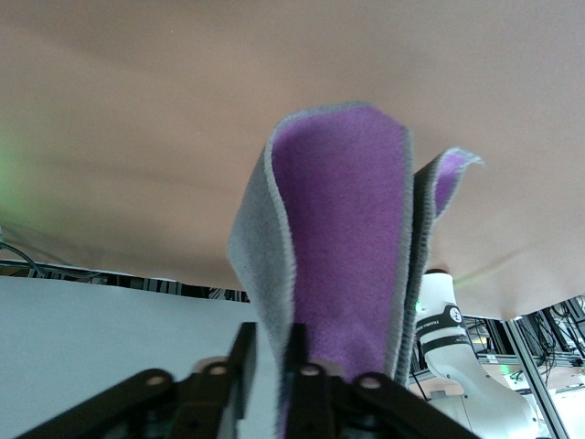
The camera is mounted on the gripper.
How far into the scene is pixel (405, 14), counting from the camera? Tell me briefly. Maybe 36 cm.
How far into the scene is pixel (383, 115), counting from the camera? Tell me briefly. Maybe 17 cm.
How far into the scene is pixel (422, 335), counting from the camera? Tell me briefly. Maybe 84 cm.
